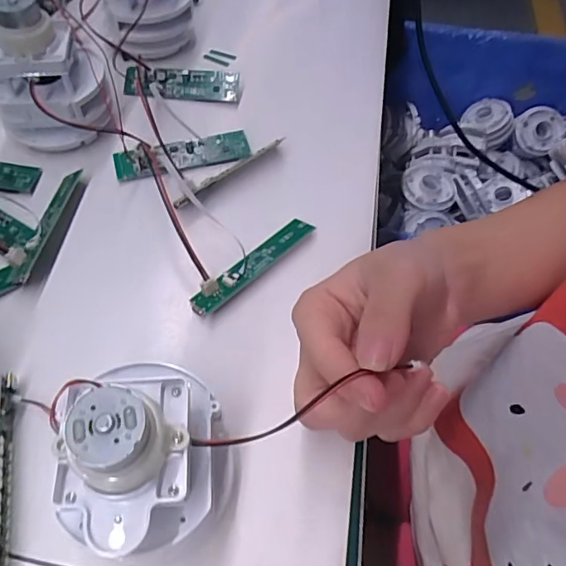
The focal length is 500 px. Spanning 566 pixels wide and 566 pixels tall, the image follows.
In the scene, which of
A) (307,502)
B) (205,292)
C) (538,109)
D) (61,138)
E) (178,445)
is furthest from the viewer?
(538,109)

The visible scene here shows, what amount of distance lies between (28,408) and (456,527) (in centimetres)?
28.4

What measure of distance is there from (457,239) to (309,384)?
12.0 cm

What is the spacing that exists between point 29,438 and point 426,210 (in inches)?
20.60

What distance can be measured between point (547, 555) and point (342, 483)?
121 mm

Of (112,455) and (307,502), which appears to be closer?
(112,455)

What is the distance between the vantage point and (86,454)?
0.144m

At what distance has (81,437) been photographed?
0.482ft

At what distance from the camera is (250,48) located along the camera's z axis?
0.458 metres

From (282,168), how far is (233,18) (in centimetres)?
19.0

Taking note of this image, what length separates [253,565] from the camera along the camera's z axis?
209 mm

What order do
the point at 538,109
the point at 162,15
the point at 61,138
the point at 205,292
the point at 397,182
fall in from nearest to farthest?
the point at 205,292 → the point at 61,138 → the point at 162,15 → the point at 397,182 → the point at 538,109

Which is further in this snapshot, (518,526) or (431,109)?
(431,109)

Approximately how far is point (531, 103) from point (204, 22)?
0.608 m

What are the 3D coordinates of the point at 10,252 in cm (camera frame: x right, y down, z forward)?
(-14.5, -1.6, 25.7)

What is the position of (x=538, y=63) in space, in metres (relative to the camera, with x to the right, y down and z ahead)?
(0.383, -0.332, 0.765)

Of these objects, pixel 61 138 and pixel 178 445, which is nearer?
pixel 178 445

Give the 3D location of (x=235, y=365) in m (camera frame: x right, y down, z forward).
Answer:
(-0.024, 0.040, 0.247)

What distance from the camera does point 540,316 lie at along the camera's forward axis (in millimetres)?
278

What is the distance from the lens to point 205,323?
10.19 inches

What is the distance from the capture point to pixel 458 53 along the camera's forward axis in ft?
2.482

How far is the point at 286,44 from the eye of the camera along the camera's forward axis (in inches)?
18.32

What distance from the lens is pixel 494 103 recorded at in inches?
31.48
